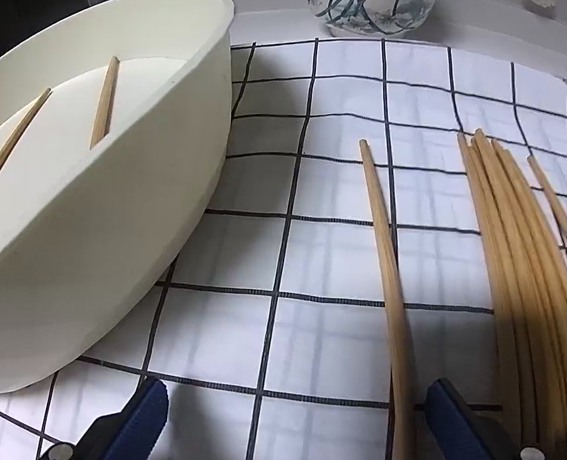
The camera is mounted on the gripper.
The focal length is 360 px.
From the surface at 497,294 to the surface at 198,331 it is 5 in.
The range offset of the surface at 309,2 beyond the surface at 338,442 is 6 in.
The distance separating the surface at 173,138 and the surface at 338,442 is roughly 4 in.
As far as I can tell, the surface at 198,331 is 5 in from the camera.
Looking at the surface at 173,138 and the surface at 497,294, the camera sits closer to the surface at 173,138.
The picture puts the surface at 182,168 at a depth of 5 in.
Measured point to point, the surface at 161,450 and the surface at 182,168 are 4 in apart.
